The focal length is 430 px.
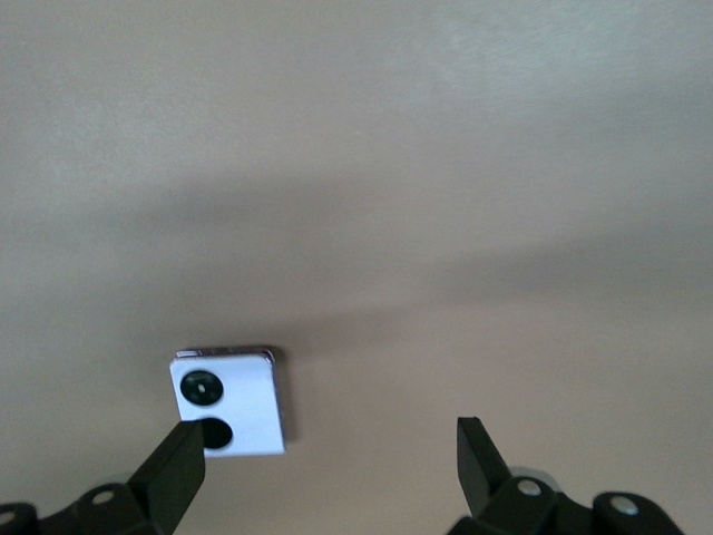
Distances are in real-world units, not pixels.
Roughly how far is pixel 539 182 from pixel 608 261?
0.239 feet

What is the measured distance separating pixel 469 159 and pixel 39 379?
0.349 m

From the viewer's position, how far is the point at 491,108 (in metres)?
0.257

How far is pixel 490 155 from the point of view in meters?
0.265

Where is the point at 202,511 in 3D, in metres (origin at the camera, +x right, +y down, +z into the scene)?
(-0.132, 0.203, 0.359)

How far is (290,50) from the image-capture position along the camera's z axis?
250 mm

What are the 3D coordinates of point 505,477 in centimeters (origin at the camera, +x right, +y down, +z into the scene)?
(3.8, 5.5, 11.2)

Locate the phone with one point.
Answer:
(228, 405)

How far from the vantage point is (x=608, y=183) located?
0.268 metres

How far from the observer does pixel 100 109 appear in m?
0.263

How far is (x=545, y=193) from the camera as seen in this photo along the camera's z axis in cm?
27.1

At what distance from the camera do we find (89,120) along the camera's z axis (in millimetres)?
265

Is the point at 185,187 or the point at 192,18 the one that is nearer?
the point at 192,18

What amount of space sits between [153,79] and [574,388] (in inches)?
13.78

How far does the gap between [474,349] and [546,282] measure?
67 millimetres

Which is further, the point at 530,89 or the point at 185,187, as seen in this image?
the point at 185,187

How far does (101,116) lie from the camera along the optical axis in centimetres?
26.4

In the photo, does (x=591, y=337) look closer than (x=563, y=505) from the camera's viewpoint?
No
